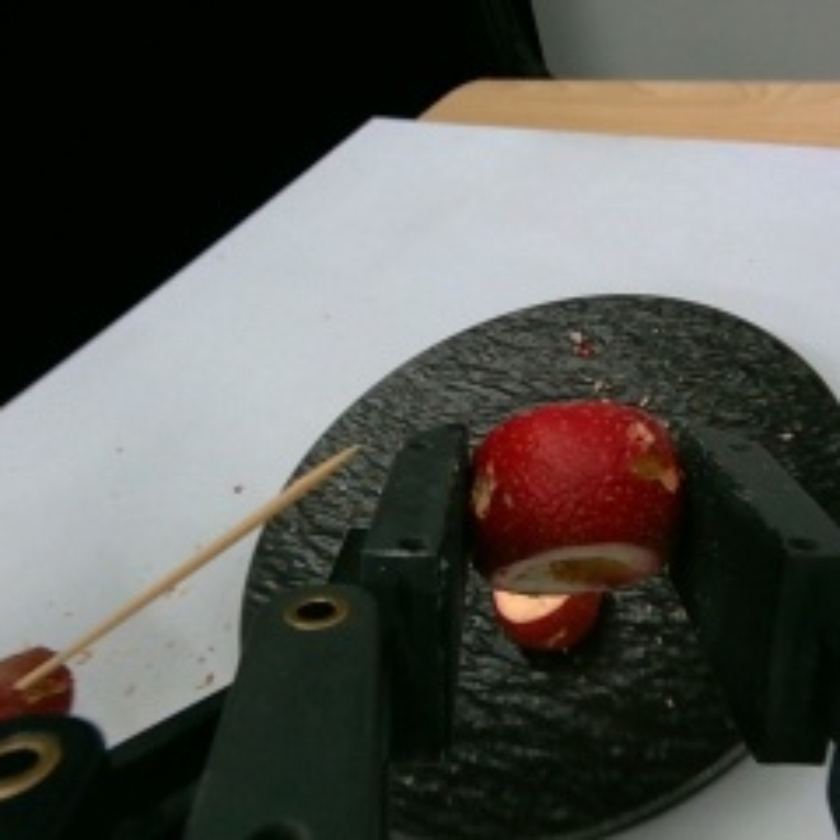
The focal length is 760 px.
Query: After a vertical flip of this frame, where would the red fruit chunk near <575, 470> appear: left or right?
Result: right
Query: With sorted(objs, key=lambda o: -o.x), would the red fruit chunk near <575, 470> appear after or before a detection at the image's centre column?
Result: before
